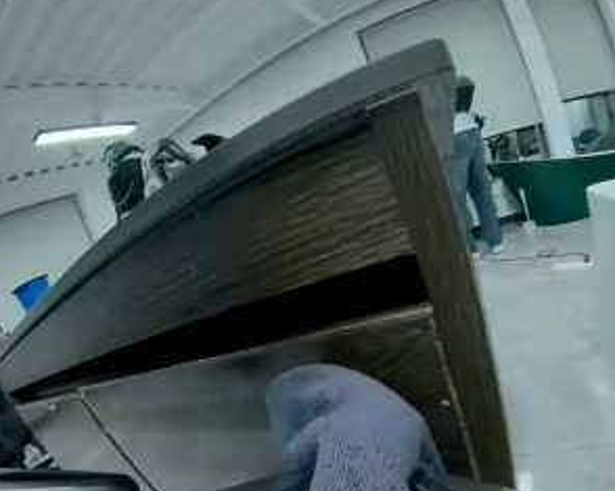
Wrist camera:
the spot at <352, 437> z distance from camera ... 8.5 centimeters
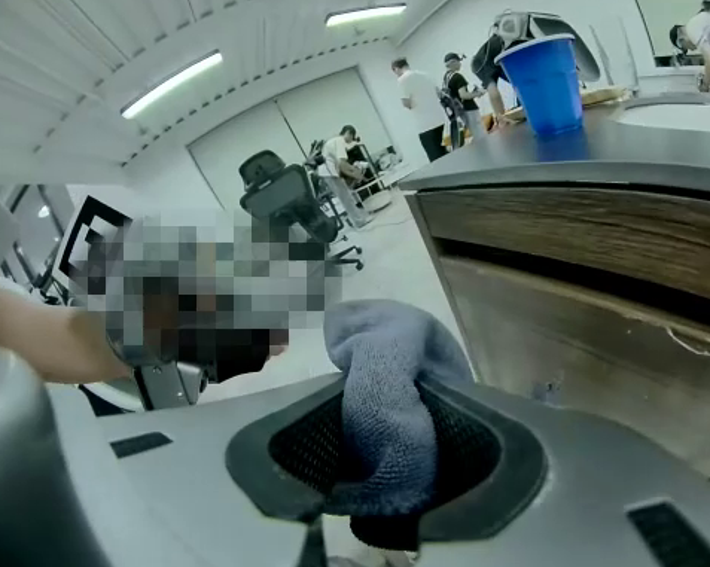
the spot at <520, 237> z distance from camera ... 13.3 centimeters
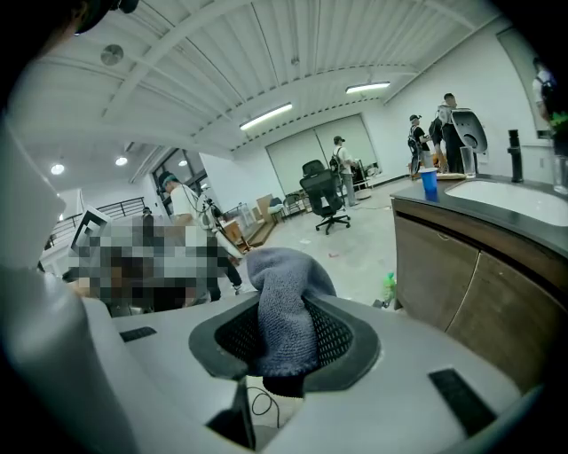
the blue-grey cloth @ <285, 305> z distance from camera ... 7.7 centimeters
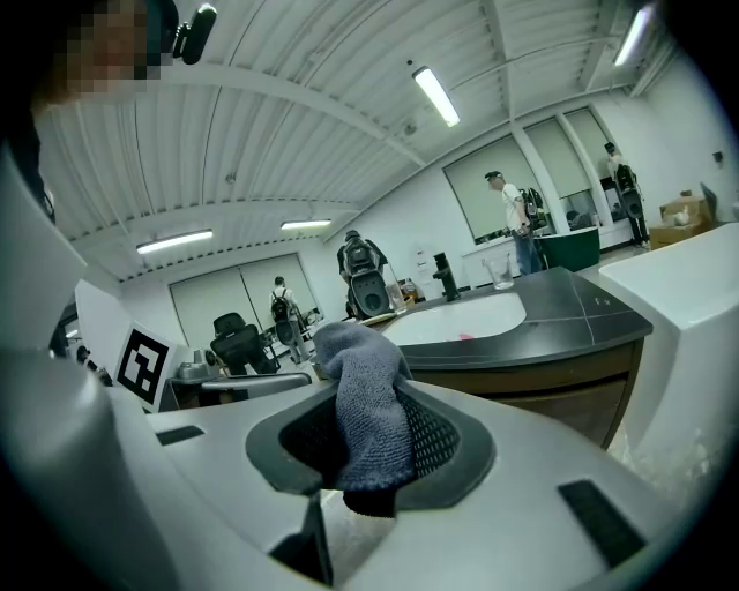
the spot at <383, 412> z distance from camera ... 7.6 centimeters
